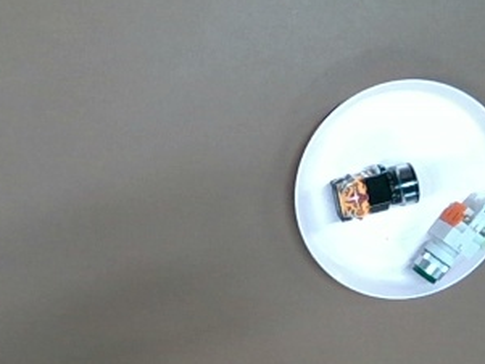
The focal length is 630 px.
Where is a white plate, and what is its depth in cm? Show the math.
Position in the image: (424, 123)
Endpoints: (369, 295), (439, 84)
Apparent span = √((439 − 369)² + (295 − 84)²) = 222 px
Physical span ≈ 18.6 cm
Depth = focal length × physical span ÷ apparent span = 630 × 18.6 ÷ 222 = 52.8 cm
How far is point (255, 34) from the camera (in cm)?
50.8
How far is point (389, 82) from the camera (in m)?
0.503
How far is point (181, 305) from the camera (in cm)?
56.5
